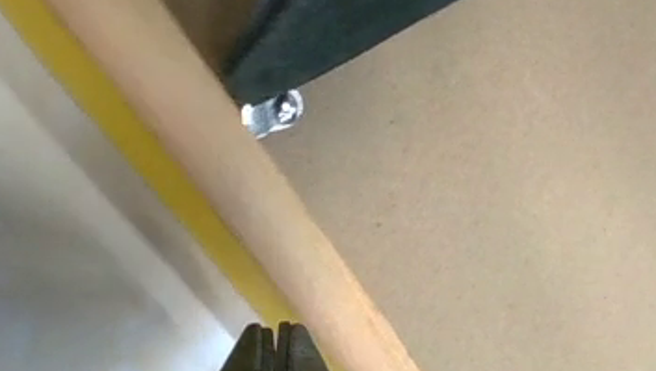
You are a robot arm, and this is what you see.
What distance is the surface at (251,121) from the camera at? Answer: 14.9 cm
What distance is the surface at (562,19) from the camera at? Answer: 22.6 cm
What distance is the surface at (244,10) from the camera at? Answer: 15.0 cm
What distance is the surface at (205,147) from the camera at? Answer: 14.0 cm
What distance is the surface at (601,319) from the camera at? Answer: 25.7 cm
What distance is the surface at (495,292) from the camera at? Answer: 21.9 cm
